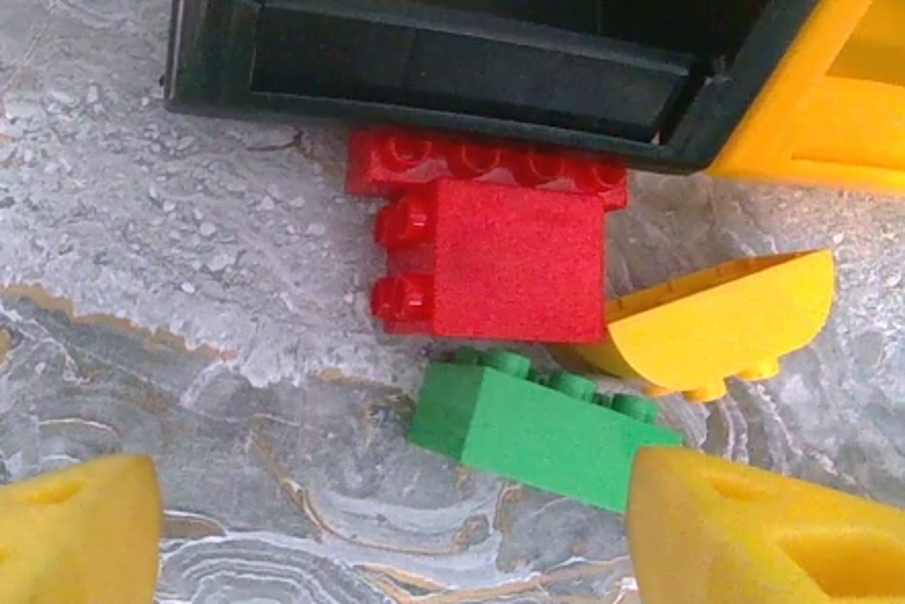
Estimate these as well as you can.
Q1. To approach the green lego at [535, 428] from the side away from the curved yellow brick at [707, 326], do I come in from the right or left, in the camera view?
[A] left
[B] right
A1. [A] left

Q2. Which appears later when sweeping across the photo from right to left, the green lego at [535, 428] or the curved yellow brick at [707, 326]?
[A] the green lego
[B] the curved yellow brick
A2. [A] the green lego

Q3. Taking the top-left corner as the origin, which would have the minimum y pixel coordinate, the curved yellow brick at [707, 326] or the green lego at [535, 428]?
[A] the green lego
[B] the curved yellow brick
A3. [B] the curved yellow brick

